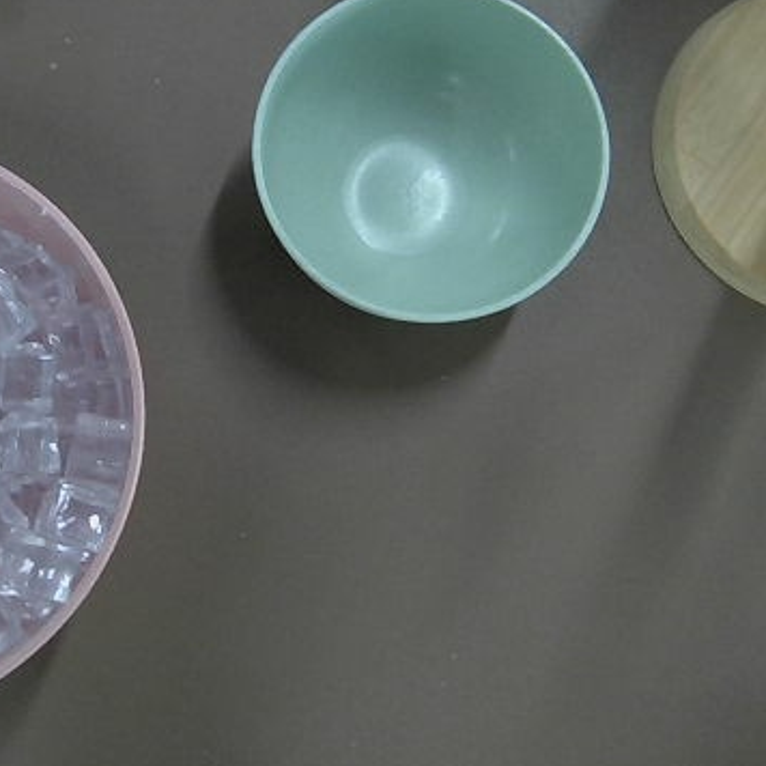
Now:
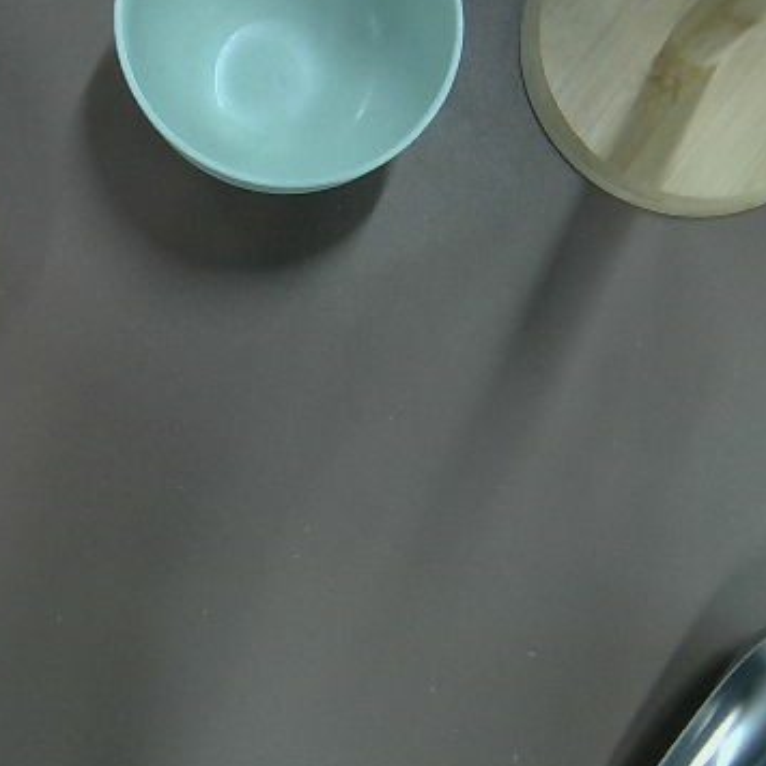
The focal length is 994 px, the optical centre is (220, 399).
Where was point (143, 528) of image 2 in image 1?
[286, 660]
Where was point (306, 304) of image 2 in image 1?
[443, 424]
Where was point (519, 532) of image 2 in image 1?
[674, 656]
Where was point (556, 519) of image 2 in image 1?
[711, 641]
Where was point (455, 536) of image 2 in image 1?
[607, 662]
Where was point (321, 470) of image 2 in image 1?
[466, 595]
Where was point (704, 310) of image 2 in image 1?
out of view
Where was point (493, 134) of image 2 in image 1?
[629, 242]
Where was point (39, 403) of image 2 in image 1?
[177, 533]
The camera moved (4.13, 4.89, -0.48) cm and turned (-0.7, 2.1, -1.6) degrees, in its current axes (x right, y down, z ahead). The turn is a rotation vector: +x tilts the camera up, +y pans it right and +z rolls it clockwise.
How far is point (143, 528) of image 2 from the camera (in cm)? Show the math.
Same point in image 1: (286, 660)
Lens distortion: small
Without the rotation = (286, 660) rotated by (0.7, -2.1, 1.6) degrees = (242, 648)
Disparity in y = 648 - 528 = 120 px
Pixels from centre = 648 - 399 = 249 px
Depth = (focal length * move down - pixels from centre * move ahead) / disparity = (994 * 4.89 - 249 * (-0.48)) / 120 = (4860.66 - (-119.52)) / 120 = 4980.18 / 120 = 41.5 cm
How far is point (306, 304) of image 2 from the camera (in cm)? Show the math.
Same point in image 1: (443, 424)
Lens distortion: small
Without the rotation = (443, 424) rotated by (0.7, -2.1, 1.6) degrees = (404, 417)
Disparity in y = 417 - 304 = 113 px
Pixels from centre = 417 - 399 = 18 px
Depth = (focal length * move down - pixels from centre * move ahead) / disparity = (994 * 4.89 - 18 * (-0.48)) / 113 = (4860.66 - (-8.64)) / 113 = 4869.3 / 113 = 43.1 cm
